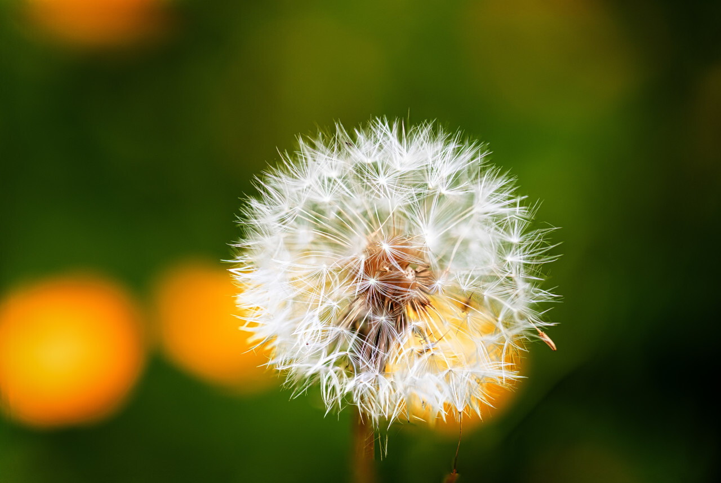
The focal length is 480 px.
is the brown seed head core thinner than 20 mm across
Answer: Yes.
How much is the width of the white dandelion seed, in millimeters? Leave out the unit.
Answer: 45
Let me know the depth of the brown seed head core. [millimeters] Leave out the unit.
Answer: 60
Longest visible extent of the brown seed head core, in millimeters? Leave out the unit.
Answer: 17
